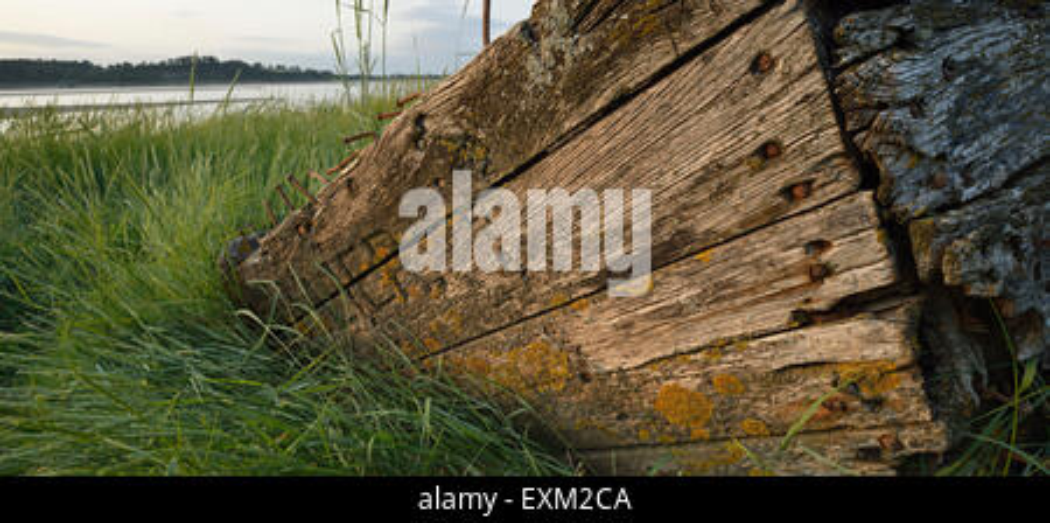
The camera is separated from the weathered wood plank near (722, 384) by 1.47 m.
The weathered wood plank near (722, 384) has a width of 0.18 m.
